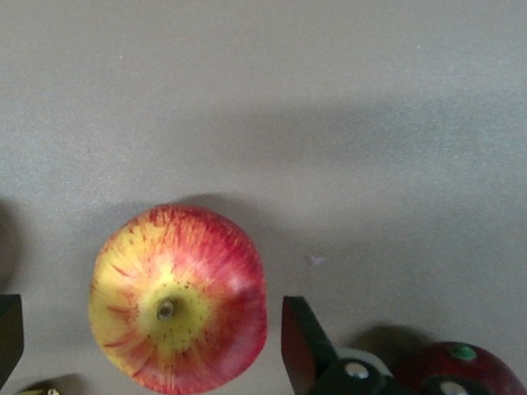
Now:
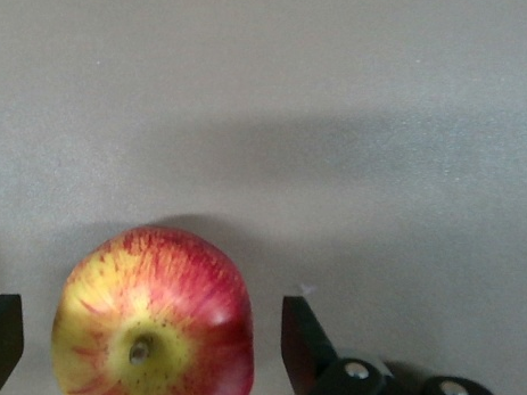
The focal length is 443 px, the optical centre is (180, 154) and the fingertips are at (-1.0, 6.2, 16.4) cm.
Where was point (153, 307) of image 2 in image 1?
[177, 271]
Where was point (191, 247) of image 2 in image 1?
[209, 220]
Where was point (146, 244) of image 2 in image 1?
[169, 217]
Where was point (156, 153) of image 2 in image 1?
[176, 138]
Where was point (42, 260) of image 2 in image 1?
[75, 237]
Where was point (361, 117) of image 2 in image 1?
[365, 101]
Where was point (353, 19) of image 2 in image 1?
[356, 10]
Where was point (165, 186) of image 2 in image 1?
[185, 168]
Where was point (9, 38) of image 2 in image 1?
[40, 37]
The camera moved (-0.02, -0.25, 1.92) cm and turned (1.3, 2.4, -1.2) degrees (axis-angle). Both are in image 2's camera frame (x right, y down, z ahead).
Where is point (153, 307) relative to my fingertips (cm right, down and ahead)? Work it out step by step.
Same point in image 1: (177, 271)
Lens distortion: small
Corrected for the turn = (177, 271) rotated by (-1.3, -2.4, 1.2) degrees = (156, 282)
Disparity in y = 282 - 307 = -25 px
Pixels from centre = 282 - 154 = 128 px
Depth = (focal length * move down - pixels from centre * move ahead) / disparity = (443 * (-0.25) - 128 * 1.92) / (-25) = (-110.75 - 245.76) / (-25) = -356.51 / (-25) = 14.3 cm
Right of the camera = (x - centre x) * depth / focal length = (153 - 180) * 14.3 / 443 = -0.9 cm
Down from the camera = (y - centre y) * depth / focal length = (307 - 154) * 14.3 / 443 = 4.9 cm
Offset = (right, down, depth) - fingertips = (-0.9, 4.9, 14.3) - (-1.0, 6.2, 16.4) = (0.1, -1.3, -2.1) cm
Between the fingers? maybe
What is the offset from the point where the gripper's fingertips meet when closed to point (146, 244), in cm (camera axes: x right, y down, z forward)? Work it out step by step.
Same point in image 1: (169, 217)
Lens distortion: small
Corrected for the turn = (169, 217) rotated by (-1.3, -2.4, 1.2) degrees = (149, 227)
Disparity in y = 227 - 244 = -17 px
Pixels from centre = 227 - 154 = 73 px
Depth = (focal length * move down - pixels from centre * move ahead) / disparity = (443 * (-0.25) - 73 * 1.92) / (-17) = (-110.75 - 140.16) / (-17) = -250.91 / (-17) = 14.8 cm
Right of the camera = (x - centre x) * depth / focal length = (146 - 180) * 14.8 / 443 = -1.1 cm
Down from the camera = (y - centre y) * depth / focal length = (244 - 154) * 14.8 / 443 = 3.0 cm
Offset = (right, down, depth) - fingertips = (-1.1, 3.0, 14.8) - (-1.0, 6.2, 16.4) = (-0.1, -3.2, -1.6) cm
Between the fingers? no
